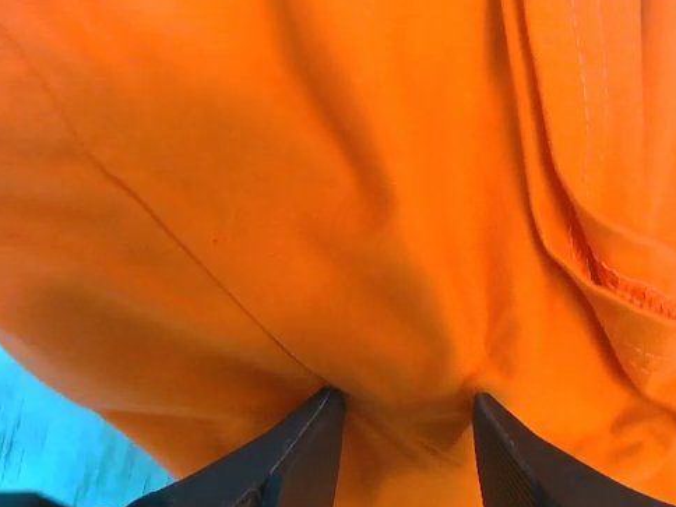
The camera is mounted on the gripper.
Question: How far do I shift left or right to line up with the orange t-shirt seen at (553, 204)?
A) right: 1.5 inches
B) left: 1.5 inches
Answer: A

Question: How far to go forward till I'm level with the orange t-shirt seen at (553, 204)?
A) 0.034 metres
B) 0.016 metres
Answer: A

